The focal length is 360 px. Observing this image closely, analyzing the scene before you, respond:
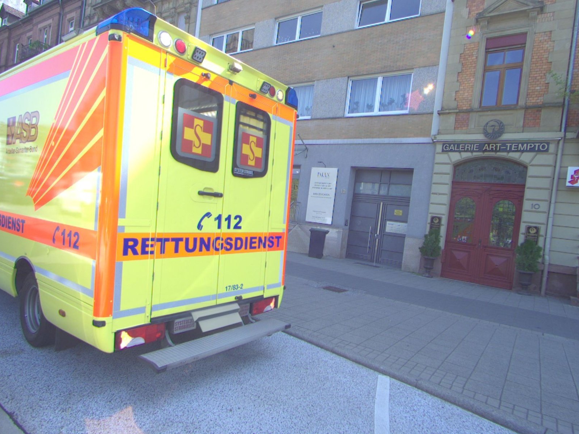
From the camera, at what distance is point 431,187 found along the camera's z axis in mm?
12196

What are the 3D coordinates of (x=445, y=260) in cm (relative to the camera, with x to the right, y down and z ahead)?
(527, 144, 1182)

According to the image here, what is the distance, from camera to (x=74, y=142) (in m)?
2.83

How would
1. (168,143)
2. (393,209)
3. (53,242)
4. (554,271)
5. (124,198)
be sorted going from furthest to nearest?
(393,209) > (554,271) > (53,242) > (168,143) > (124,198)

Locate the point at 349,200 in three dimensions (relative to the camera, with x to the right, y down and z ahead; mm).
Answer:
(2411, -644, 14313)

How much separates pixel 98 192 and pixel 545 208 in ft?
38.1

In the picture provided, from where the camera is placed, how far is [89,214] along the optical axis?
2632 millimetres

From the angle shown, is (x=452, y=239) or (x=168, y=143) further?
(x=452, y=239)

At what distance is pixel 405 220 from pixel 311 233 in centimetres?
386

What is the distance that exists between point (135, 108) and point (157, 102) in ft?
0.52

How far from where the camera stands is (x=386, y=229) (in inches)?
538

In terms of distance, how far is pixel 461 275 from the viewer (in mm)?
11586

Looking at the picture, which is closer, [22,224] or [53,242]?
[53,242]

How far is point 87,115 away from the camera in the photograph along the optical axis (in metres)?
2.70

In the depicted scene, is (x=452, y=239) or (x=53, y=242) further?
(x=452, y=239)

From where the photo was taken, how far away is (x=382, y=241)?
13.7 metres

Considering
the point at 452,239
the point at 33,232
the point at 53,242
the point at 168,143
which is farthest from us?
the point at 452,239

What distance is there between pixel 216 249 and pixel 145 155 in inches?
40.4

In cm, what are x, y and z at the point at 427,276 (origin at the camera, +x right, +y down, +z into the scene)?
(455, 189, 1150)

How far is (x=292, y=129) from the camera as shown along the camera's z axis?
158 inches

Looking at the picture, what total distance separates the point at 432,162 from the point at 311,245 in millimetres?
5125

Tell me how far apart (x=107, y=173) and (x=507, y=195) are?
11637mm

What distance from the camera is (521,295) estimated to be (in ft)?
31.9
